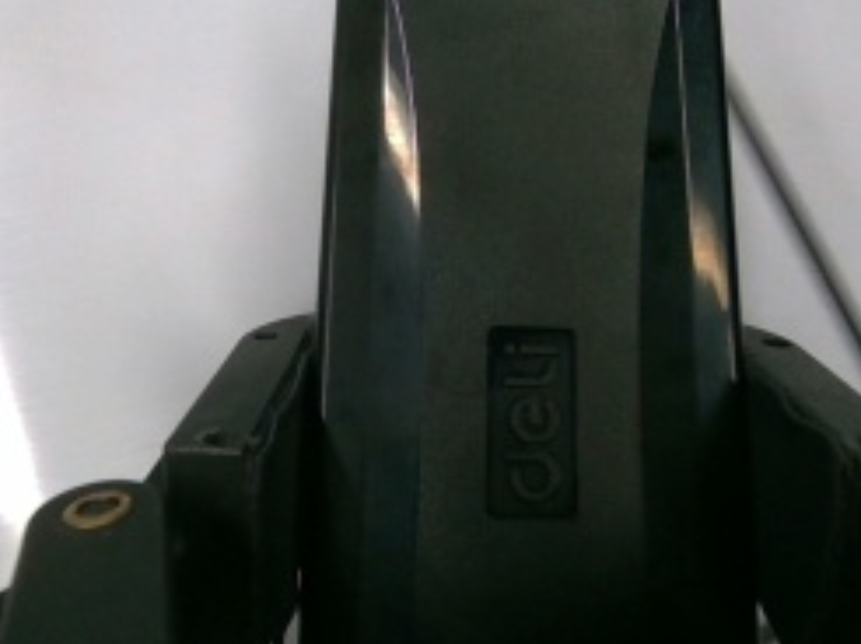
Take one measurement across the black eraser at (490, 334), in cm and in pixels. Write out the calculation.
Actual size ≈ 4.2 cm
Opposite edges: (320, 334), (736, 334)
Apparent size = 736 − 320 = 416 px
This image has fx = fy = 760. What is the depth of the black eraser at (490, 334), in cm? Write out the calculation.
Depth = focal length × actual size / apparent size = 760 × 4.2 / 416 = 7.7 cm
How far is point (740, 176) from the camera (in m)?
0.131
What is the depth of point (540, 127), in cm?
8.2
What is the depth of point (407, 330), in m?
0.076
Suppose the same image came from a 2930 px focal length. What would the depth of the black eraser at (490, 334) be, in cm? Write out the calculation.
Depth = focal length × actual size / apparent size = 2930 × 4.2 / 416 = 29.6 cm
